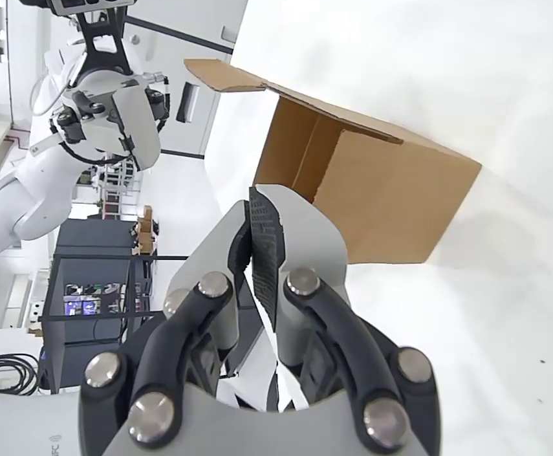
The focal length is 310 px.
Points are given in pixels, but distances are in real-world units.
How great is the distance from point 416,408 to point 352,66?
0.318m

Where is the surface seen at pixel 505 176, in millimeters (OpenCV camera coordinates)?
(140, -32, 182)

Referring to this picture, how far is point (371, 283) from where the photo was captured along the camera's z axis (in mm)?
278

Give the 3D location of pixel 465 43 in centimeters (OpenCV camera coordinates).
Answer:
(13.4, -13.0, 20.2)

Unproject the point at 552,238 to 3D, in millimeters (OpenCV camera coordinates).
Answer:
(150, 7, 161)

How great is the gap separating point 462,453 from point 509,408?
0.165 ft

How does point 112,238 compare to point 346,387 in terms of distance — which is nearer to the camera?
point 346,387

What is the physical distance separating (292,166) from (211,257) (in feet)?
0.473

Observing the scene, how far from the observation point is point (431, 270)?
0.227 metres

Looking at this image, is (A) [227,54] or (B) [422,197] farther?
(A) [227,54]

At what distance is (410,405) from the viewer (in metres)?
0.065

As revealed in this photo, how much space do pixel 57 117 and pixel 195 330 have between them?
0.811 ft

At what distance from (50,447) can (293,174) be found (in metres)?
0.397

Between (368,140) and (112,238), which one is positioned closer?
(368,140)

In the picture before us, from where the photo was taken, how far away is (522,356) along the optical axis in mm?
173

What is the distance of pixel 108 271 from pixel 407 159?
13.518 ft

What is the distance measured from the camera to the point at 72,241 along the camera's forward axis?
4.470 meters

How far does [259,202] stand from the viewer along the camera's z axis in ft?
0.373

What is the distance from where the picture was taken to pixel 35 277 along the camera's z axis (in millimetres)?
5478

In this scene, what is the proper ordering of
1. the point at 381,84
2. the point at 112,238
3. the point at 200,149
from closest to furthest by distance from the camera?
the point at 381,84 → the point at 200,149 → the point at 112,238

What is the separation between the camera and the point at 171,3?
0.693 meters

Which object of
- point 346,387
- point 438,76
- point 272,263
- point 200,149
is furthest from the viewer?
point 200,149

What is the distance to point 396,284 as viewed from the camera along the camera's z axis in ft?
0.838
